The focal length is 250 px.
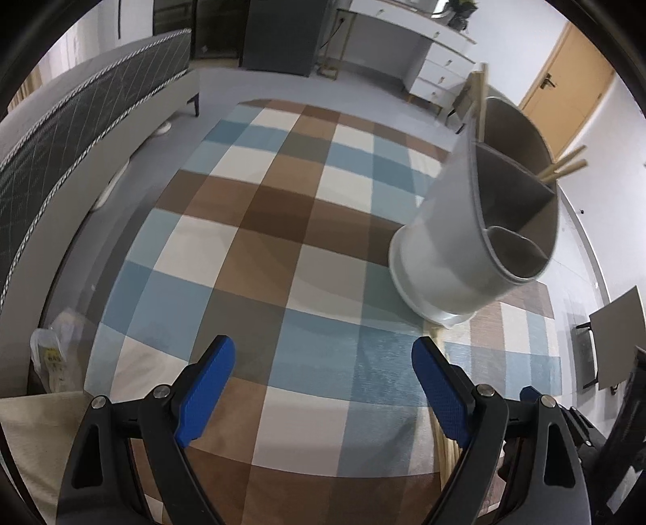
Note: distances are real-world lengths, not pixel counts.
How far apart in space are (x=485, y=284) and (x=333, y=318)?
0.397 ft

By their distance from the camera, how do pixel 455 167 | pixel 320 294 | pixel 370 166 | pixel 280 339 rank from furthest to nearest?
pixel 370 166, pixel 320 294, pixel 280 339, pixel 455 167

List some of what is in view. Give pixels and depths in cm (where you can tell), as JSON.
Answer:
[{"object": "holder", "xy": [464, 242], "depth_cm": 13.6}, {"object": "plastic bag", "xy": [53, 355]}, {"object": "grey quilted bed", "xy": [81, 120]}, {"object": "loose chopsticks", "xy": [439, 444], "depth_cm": 16.3}]

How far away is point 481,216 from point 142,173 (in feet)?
3.120

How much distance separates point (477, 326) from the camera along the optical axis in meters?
0.230

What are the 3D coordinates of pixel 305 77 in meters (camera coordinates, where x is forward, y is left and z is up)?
(1.272, 0.109, 1.318)

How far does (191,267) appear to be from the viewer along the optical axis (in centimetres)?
19.4

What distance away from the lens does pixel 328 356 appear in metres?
0.187

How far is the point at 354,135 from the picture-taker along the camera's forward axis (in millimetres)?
344

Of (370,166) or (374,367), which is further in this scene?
(370,166)

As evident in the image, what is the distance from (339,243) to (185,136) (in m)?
0.934

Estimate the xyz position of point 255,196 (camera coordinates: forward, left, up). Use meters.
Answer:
(0.244, 0.070, 0.083)

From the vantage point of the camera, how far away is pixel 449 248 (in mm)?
150

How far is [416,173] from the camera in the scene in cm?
33.2

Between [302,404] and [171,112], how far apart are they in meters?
0.993

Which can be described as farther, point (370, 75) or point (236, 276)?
point (370, 75)

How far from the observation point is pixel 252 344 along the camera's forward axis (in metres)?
0.178

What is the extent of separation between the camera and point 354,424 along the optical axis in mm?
165
